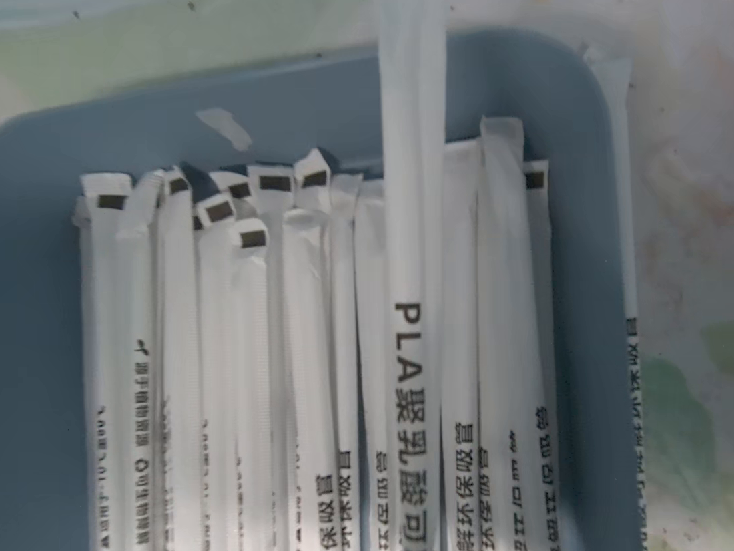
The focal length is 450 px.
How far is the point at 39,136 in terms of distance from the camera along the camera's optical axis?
0.158 metres

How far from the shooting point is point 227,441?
156 mm

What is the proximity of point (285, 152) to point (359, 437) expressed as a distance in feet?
0.316

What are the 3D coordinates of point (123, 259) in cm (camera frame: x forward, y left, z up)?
(17.4, 8.9, 0.4)

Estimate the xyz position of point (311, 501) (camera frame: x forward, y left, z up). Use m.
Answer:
(0.144, 0.018, -0.070)

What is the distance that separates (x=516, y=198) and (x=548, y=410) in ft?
0.210

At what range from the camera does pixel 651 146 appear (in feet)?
0.473

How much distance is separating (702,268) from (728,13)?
7.8 cm

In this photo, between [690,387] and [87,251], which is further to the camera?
[87,251]

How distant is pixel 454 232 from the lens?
147 mm

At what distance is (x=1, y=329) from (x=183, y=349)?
53 millimetres

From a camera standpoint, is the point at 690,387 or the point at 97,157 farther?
the point at 97,157

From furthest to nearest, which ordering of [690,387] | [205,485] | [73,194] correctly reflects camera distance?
[73,194] → [205,485] → [690,387]

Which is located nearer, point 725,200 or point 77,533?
point 725,200

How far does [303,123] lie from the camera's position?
16.0cm

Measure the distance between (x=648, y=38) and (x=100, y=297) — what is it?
20.9 centimetres

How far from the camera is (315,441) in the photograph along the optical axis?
147 millimetres

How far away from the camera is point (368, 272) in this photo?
0.153 metres

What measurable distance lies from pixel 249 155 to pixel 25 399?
0.106m

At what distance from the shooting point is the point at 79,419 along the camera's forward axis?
0.555ft

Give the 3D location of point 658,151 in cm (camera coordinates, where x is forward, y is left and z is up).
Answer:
(14.4, -9.5, 3.7)

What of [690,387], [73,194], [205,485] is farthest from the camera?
[73,194]

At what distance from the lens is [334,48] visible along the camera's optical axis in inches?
7.08
